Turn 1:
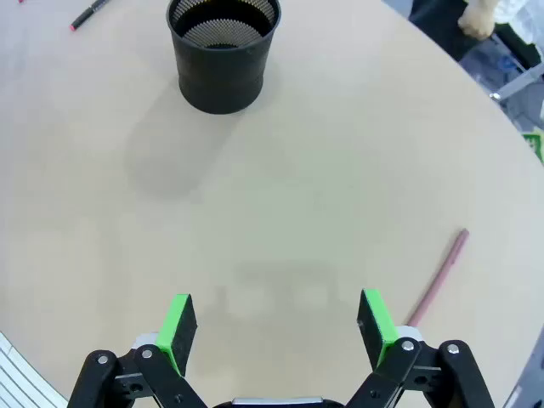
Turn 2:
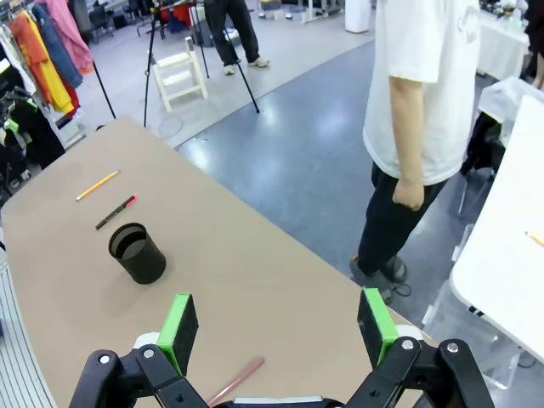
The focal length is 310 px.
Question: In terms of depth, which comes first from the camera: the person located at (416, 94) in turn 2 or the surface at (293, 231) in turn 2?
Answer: person located at (416, 94) in turn 2

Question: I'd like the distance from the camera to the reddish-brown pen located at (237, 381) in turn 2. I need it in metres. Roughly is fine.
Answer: 0.45

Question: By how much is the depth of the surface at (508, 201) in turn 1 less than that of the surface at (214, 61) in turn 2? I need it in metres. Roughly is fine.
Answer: 3.12

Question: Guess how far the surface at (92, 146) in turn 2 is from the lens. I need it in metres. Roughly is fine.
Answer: 0.92

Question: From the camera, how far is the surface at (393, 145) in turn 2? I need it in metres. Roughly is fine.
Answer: 0.71

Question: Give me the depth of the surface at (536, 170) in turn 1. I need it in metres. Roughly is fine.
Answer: 0.34

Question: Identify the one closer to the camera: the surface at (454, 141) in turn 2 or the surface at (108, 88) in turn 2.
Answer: surface at (454, 141) in turn 2

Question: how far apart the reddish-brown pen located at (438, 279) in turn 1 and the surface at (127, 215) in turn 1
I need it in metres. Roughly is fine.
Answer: 0.31

